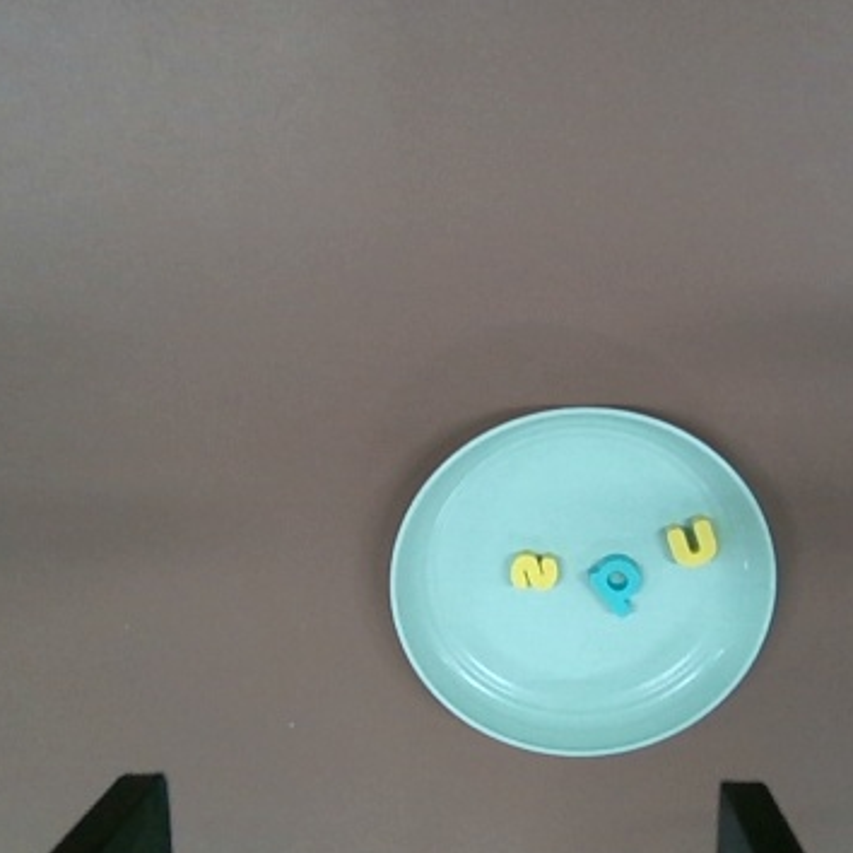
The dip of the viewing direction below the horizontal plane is 73°.
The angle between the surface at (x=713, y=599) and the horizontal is 20°.
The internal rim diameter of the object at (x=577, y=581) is 19cm.
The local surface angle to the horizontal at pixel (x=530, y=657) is 2°.
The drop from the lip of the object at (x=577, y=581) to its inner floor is 2cm.
